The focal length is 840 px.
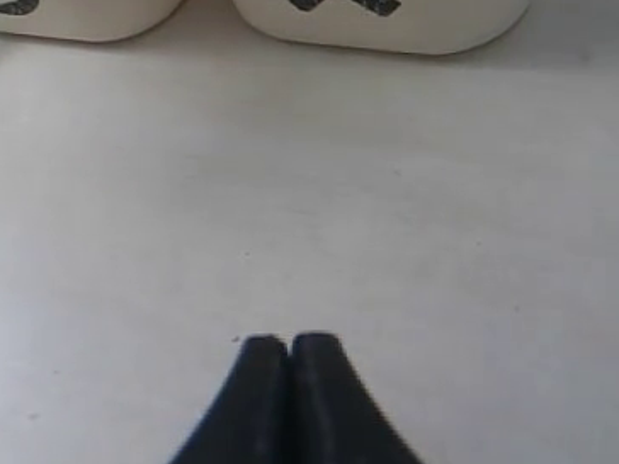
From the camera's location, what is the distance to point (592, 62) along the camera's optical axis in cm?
38.0

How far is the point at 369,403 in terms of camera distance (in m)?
0.095

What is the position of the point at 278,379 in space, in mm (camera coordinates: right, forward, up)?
(-4, 102, -18)

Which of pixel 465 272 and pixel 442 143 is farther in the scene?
pixel 442 143

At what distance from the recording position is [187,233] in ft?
1.225

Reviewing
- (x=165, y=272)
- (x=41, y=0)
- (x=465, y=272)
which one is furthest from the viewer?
(x=41, y=0)

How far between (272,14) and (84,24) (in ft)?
0.328

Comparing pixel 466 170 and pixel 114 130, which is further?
pixel 114 130

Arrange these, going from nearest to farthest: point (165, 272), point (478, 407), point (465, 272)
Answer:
1. point (478, 407)
2. point (465, 272)
3. point (165, 272)

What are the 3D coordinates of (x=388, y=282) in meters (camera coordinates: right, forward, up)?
(0.032, 0.339, -0.020)

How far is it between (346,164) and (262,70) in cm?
7.8

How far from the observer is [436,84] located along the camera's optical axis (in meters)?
0.392

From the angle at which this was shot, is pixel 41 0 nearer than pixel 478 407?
No

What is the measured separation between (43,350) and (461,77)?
0.223 meters

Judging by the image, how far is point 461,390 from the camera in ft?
1.015

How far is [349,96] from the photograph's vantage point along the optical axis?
0.399 m

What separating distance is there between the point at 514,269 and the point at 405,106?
0.099 metres

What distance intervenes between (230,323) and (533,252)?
4.88 inches

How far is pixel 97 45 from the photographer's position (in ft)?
1.501

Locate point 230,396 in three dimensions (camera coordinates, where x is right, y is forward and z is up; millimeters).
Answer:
(-9, 98, -19)

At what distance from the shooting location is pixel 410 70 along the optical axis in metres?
0.400

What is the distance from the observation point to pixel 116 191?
15.59 inches

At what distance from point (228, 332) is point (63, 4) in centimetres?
19.3
